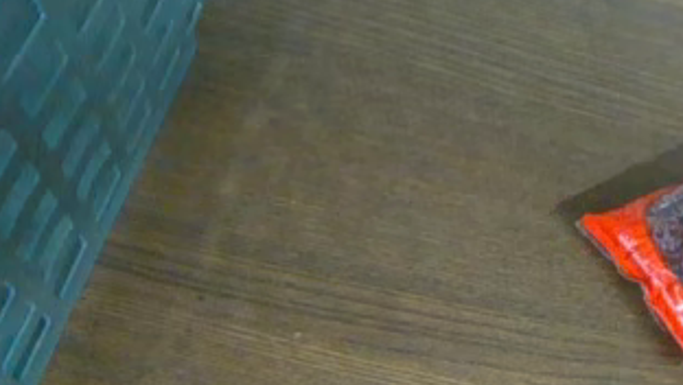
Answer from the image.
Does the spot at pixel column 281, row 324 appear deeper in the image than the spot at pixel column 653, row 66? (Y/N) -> N.
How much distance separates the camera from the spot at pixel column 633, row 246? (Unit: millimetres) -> 354 millimetres.
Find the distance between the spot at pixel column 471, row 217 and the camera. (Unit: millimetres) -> 394 millimetres.
